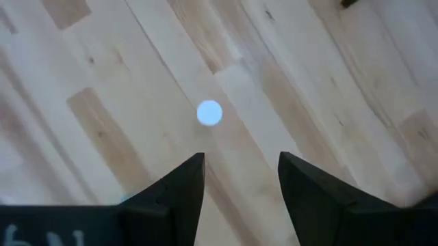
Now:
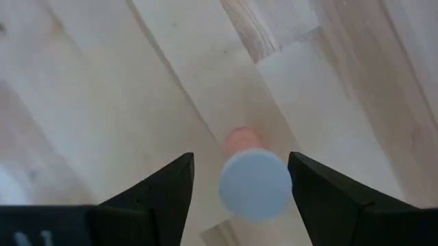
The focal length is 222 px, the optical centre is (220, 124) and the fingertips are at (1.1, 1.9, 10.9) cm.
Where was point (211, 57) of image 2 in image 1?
[193, 71]
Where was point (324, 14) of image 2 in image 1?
[243, 52]
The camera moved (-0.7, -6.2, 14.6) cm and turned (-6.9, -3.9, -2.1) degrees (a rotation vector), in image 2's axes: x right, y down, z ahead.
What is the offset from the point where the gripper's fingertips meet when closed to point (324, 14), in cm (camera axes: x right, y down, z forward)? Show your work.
Same point in image 1: (243, 52)
Lens distortion: small
Without the rotation = (243, 52) rotated by (6.9, 3.9, 2.1) degrees = (263, 21)
Parallax in x = 263 - 324 = -61 px
Pixels from centre = 263 - 220 = 43 px
Depth = (focal length * move right - pixels from centre * move ahead) / parallax = (222 * (-0.7) - 43 * 14.6) / (-61) = (-155.4 - 627.8) / (-61) = -783.2 / (-61) = 12.8 cm
Right of the camera: about 6.0 cm
Down from the camera: about -6.5 cm
Offset = (right, down, depth) - fingertips = (6.0, -6.5, 12.8) - (1.1, 1.9, 10.9) = (4.9, -8.4, 1.9) cm
Is that point where the fingertips would close? no
